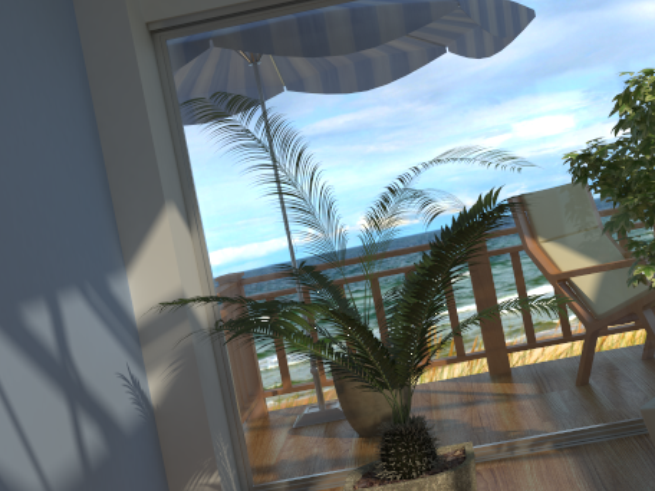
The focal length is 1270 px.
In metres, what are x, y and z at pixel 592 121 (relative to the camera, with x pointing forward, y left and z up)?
(5.12, -1.06, 0.50)

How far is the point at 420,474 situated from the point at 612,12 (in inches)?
82.0

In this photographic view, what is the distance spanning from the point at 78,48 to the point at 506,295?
1960 millimetres

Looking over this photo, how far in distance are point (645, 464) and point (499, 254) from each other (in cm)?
102

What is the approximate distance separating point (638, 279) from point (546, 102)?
960 mm

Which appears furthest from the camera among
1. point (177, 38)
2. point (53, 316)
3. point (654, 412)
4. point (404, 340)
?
point (177, 38)

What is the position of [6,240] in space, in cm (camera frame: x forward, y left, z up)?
(355, 90, 1)

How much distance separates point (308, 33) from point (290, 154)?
0.50 meters

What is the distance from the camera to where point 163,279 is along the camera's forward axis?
4853 millimetres

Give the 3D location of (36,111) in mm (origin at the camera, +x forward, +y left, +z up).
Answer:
(4070, 936, 433)

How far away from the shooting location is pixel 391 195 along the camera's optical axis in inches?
204

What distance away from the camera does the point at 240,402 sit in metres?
5.29

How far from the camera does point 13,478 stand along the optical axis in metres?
3.27

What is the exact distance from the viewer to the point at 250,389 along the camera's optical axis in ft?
17.3

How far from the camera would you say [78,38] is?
15.7 ft

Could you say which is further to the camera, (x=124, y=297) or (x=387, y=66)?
(x=387, y=66)

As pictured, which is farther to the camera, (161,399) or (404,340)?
(161,399)

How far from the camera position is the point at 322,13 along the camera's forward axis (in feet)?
17.0

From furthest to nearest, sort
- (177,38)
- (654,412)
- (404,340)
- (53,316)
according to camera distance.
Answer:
(177,38), (654,412), (404,340), (53,316)

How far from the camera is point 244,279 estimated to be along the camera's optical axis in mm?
5257

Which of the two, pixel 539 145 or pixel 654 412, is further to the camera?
pixel 539 145

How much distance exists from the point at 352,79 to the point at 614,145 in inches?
43.8

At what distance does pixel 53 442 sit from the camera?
3.64 metres
